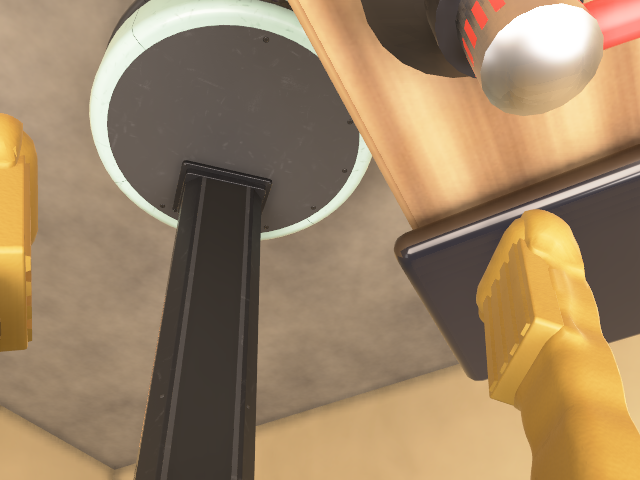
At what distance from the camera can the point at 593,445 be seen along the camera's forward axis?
8.7 cm

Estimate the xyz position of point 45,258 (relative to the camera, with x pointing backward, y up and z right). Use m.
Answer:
(-1.318, -0.041, -0.603)

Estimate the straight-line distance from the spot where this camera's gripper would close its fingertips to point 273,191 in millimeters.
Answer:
831

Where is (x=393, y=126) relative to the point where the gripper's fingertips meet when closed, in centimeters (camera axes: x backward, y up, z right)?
(-10.9, 4.2, 3.9)

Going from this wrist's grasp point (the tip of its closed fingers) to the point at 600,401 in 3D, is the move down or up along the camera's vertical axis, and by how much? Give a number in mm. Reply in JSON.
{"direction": "down", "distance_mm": 31}

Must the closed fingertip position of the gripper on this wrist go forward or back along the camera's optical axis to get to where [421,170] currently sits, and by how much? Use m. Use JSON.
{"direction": "forward", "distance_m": 0.126}

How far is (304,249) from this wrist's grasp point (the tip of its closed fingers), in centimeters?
120.6

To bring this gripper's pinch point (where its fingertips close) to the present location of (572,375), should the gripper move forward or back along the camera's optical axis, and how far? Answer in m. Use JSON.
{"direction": "back", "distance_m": 0.035}

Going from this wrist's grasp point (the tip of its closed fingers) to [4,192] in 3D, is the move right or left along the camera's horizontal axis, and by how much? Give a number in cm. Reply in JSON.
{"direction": "left", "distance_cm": 4.4}

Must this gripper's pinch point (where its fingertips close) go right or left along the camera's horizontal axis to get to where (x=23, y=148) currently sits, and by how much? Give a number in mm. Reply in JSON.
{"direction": "left", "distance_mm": 46}

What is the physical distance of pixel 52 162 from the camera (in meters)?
1.141

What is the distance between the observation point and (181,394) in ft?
2.117

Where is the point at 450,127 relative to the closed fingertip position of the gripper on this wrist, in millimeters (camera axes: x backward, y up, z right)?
(-111, 42, 62)

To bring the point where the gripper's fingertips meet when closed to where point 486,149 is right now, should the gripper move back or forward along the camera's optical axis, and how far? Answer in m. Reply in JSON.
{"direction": "forward", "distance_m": 0.120}

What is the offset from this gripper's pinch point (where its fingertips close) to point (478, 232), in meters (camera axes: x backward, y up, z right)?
(-0.130, -0.001, 0.079)

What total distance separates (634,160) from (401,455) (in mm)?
1482

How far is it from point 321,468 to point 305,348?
0.361 meters

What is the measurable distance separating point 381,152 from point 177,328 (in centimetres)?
50.9

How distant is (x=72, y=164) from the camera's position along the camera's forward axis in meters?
1.147

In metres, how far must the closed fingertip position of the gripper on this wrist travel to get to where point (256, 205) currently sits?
0.785
